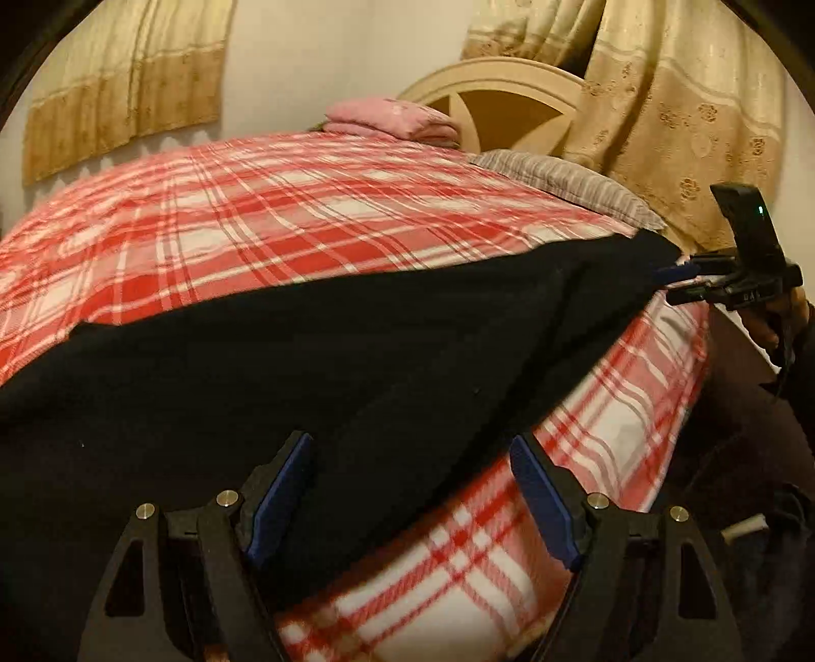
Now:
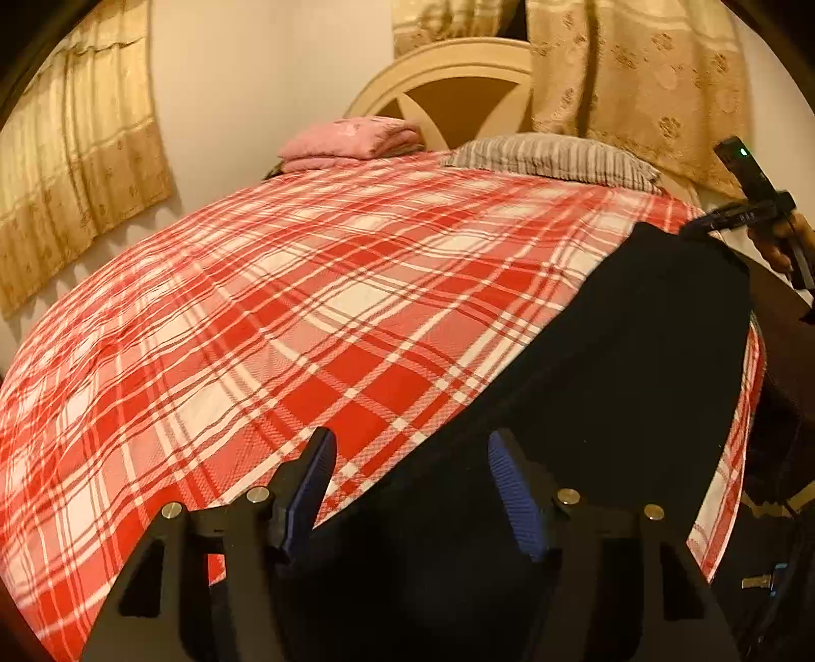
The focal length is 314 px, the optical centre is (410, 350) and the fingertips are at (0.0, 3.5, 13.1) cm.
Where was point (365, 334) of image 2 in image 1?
[350, 225]
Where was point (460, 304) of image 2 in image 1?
[432, 227]
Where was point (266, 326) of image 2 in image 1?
[274, 207]
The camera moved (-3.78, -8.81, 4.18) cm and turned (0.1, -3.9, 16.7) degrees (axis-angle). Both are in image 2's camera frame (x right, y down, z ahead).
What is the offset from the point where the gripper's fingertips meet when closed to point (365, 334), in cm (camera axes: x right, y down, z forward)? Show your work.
Same point in image 1: (350, 225)
Lens distortion: too large to triangulate
Depth ≈ 24.2 cm
Right of the camera = (x - centre x) × depth / focal length = (365 - 410) × 24.2 / 314 = -3.5 cm
Down from the camera = (y - centre y) × depth / focal length = (334 - 350) × 24.2 / 314 = -1.2 cm
Offset = (right, down, depth) - fingertips = (-3.5, -1.2, 24.2) - (0.0, 3.5, 13.1) = (-3.5, -4.7, 11.1) cm
Would closing now pinch that exact spot? no
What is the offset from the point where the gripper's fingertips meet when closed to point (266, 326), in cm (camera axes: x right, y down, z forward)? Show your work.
Same point in image 1: (274, 207)
Lens distortion: too large to triangulate
Depth ≈ 26.7 cm
Right of the camera ≈ -13.3 cm
Down from the camera ≈ -2.3 cm
Offset = (right, down, depth) - fingertips = (-13.3, -2.3, 26.7) - (0.0, 3.5, 13.1) = (-13.3, -5.8, 13.6) cm
Would closing now pinch that exact spot? no
